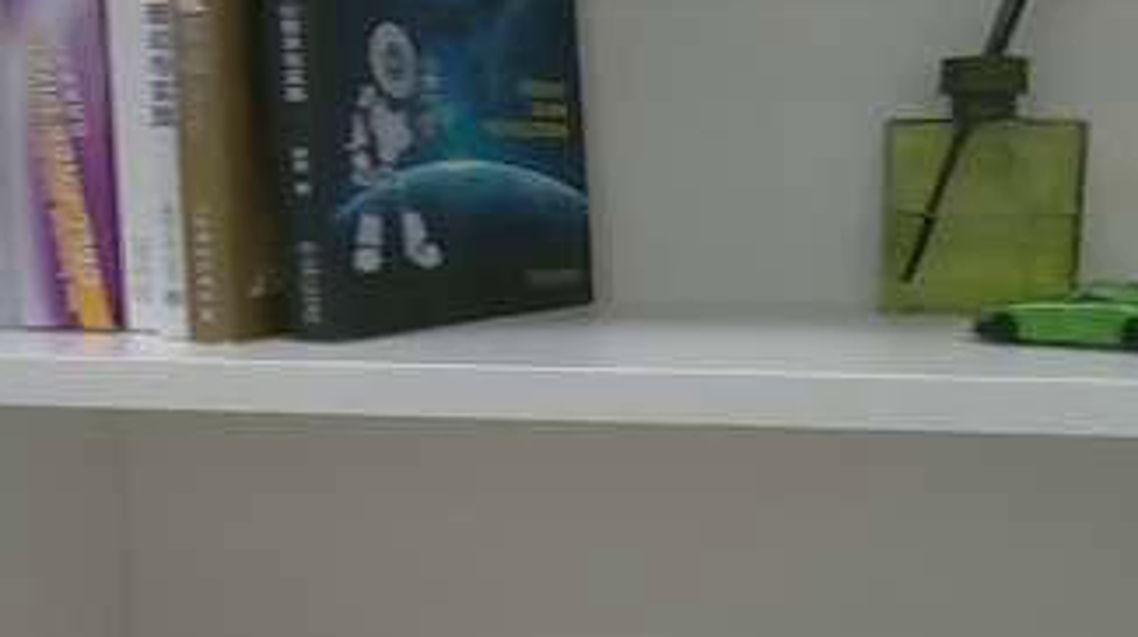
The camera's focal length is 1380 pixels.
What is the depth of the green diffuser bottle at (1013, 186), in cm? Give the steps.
Real size ≈ 8.6 cm
Edges: (888, 181), (1084, 190)
Size in the image = √((1084 - 888)² + (190 - 181)²) = 196 px
Distance = focal length × real size / size in the image = 1380 × 8.6 / 196 = 60.6 cm
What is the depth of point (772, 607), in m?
0.700
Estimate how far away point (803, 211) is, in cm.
66.4
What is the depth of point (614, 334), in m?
0.544
